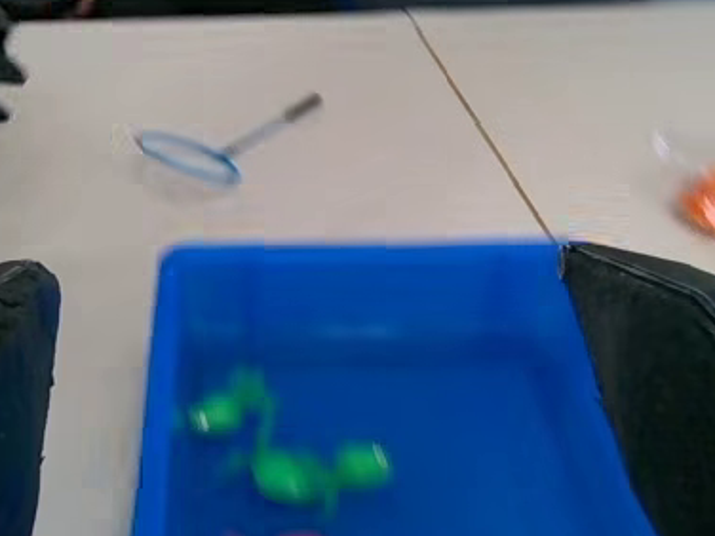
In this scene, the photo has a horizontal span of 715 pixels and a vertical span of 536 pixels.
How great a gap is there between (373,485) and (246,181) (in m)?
0.247

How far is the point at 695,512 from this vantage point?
0.080m

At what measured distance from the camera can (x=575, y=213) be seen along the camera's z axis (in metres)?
0.500

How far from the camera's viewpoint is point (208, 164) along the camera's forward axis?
1.649ft

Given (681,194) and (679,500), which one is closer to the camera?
(679,500)

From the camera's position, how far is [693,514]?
8.0 cm

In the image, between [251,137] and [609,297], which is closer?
[609,297]

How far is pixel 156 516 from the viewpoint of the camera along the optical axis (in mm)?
234

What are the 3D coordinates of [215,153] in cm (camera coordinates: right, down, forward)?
(-10.0, -8.1, 51.3)

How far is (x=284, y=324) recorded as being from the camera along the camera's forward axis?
34.5 cm

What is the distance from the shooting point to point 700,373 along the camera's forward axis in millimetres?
77

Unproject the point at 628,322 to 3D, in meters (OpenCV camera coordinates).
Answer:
(0.031, 0.006, 0.090)

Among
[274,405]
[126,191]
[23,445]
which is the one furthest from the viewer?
[126,191]

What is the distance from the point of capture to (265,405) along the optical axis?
0.333 metres

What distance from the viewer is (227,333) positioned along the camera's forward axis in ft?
1.119

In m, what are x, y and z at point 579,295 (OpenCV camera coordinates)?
(0.029, 0.003, 0.103)

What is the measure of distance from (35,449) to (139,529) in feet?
0.521

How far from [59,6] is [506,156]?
73.5 centimetres

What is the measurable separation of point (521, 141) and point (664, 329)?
1.653 feet

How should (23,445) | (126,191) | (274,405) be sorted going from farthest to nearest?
(126,191)
(274,405)
(23,445)

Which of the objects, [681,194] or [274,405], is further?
[681,194]

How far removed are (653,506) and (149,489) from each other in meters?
0.186

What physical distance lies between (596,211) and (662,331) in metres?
0.439
